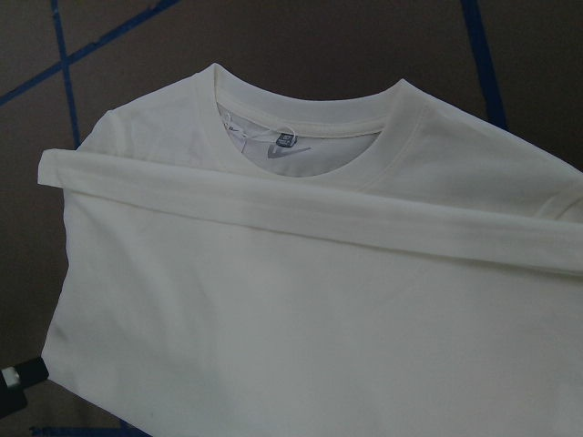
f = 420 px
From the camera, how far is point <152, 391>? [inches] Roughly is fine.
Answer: 16
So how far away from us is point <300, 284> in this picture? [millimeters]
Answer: 336
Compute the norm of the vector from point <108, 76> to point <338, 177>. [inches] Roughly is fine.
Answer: 11
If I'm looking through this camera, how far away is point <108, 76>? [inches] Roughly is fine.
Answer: 17
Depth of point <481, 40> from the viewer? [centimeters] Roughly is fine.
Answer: 28
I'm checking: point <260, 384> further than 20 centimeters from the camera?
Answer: Yes.
